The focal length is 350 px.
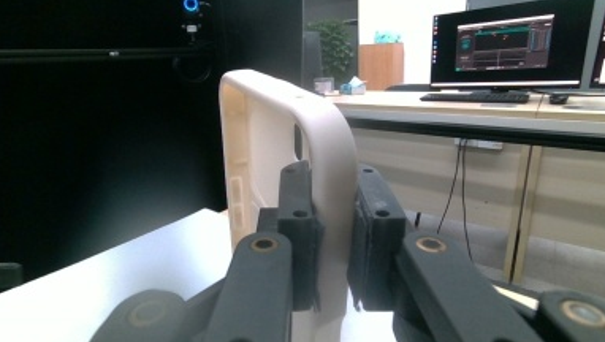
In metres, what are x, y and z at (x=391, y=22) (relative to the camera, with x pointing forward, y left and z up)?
(4.411, -1.147, 1.903)

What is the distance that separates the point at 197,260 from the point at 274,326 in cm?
53.2

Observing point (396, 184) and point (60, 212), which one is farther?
point (396, 184)

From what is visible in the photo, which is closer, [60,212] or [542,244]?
[60,212]

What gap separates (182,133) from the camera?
5.160ft

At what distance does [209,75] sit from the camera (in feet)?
5.29

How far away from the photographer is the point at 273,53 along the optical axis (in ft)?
4.77

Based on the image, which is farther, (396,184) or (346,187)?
(396,184)

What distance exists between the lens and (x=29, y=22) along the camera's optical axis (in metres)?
1.06

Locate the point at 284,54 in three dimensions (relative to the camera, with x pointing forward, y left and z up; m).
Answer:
(1.428, 0.076, 0.485)

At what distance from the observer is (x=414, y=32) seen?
4281mm

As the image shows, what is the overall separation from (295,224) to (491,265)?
5.573 ft

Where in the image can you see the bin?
[293,138]

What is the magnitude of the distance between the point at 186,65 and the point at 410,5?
362.2 cm

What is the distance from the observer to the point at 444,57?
1687 mm

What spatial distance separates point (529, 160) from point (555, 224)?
259 millimetres

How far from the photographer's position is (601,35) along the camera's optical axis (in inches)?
51.14

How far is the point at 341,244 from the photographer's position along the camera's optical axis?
0.09m
